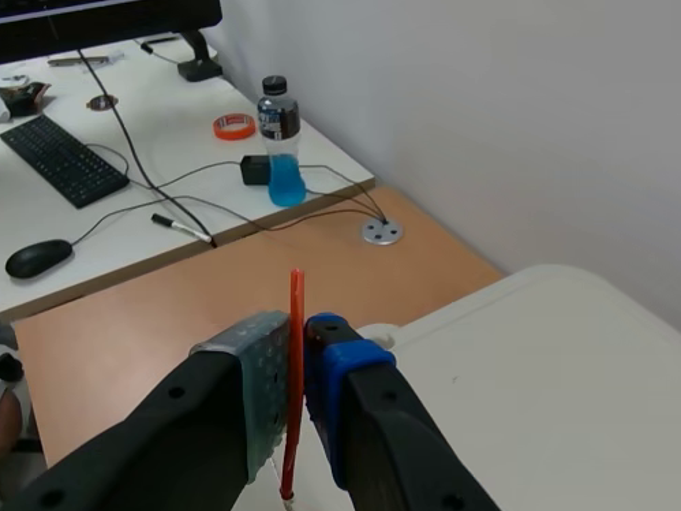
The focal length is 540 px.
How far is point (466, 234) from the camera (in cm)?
89.2
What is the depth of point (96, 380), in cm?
71.8
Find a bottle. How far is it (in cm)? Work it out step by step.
Pixel: (277, 108)
Endpoints: (273, 75), (290, 205)
Size in pixels = sqrt((290 - 273)^2 + (205 - 75)^2) = 131 px
True size: about 22.3 cm
Distance = focal length * true size / size in pixels = 540 * 22.3 / 131 = 91.9 cm
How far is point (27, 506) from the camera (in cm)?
6.2
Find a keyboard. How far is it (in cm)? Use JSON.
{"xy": [74, 170], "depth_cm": 103.7}
